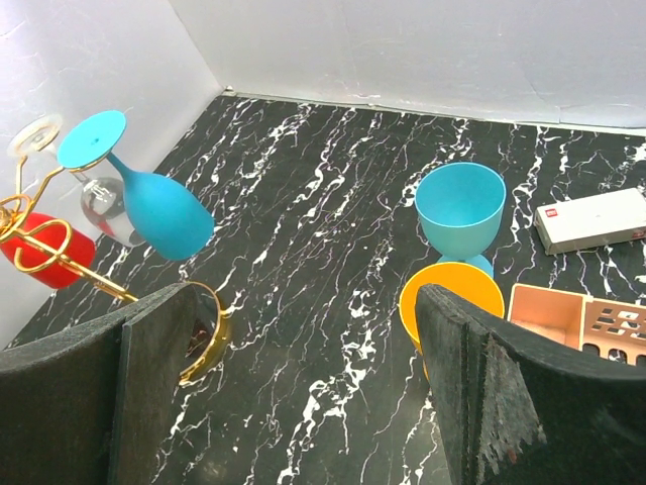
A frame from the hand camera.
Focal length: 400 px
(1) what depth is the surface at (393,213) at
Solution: 23.7 in
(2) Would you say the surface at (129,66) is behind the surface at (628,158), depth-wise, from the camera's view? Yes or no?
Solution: yes
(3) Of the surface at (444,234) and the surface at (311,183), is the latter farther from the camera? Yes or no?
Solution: yes
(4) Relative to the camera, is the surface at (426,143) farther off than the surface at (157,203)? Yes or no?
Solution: yes
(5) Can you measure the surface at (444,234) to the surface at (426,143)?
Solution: 12.7 in
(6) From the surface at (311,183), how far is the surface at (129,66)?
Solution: 18.1 in
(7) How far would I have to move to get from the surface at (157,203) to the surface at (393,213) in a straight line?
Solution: 13.1 in
